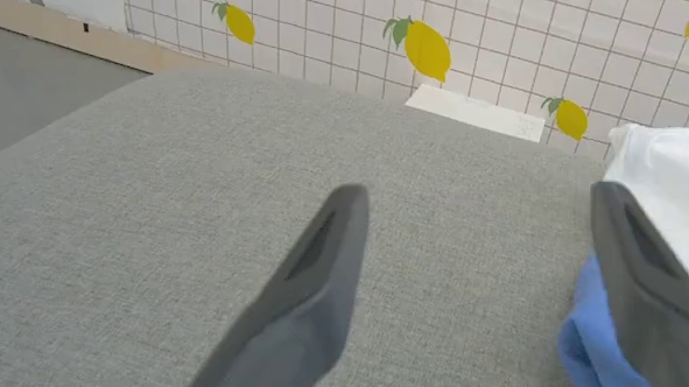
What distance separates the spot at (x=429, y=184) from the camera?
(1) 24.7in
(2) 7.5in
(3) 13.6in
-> 3
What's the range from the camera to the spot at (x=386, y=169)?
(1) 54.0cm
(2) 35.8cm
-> 2
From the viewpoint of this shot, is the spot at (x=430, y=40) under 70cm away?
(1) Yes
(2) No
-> 2
